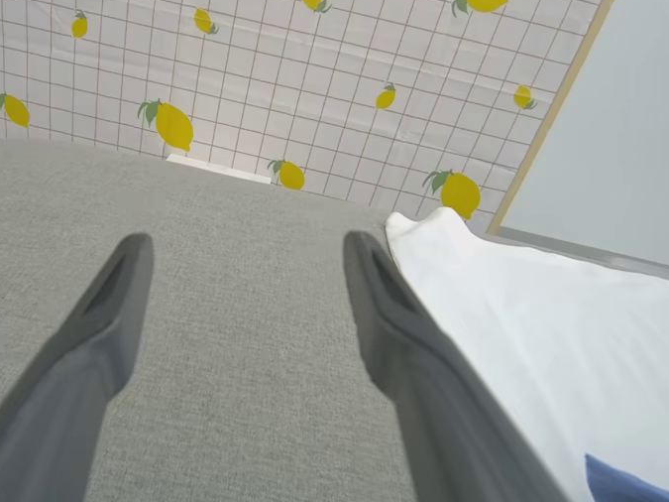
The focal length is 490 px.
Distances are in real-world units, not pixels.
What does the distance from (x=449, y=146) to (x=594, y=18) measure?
30.7 cm

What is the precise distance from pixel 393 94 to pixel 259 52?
10.41 inches

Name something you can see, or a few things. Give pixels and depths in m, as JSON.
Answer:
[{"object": "lemon-patterned wall panel", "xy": [238, 25], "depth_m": 0.846}, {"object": "garment", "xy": [586, 352], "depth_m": 0.378}]

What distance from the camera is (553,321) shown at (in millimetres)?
401

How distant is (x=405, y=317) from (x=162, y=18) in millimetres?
914

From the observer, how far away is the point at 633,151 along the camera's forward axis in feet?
3.927

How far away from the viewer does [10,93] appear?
2.893ft

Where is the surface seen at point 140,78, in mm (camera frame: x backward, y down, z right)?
(-886, -340, -376)

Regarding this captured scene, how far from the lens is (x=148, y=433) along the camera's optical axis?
8.83 inches

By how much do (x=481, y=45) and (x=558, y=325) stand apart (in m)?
0.656

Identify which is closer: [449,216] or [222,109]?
[449,216]

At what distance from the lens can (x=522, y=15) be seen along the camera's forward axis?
87.6 centimetres

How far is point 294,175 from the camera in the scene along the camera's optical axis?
101.2 centimetres

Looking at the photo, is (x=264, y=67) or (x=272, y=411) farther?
(x=264, y=67)

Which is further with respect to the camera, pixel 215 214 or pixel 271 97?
pixel 271 97

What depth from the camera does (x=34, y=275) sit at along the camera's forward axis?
282mm

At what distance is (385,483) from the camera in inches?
9.65

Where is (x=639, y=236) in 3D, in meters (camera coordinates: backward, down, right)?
(-1.325, -0.039, 0.720)
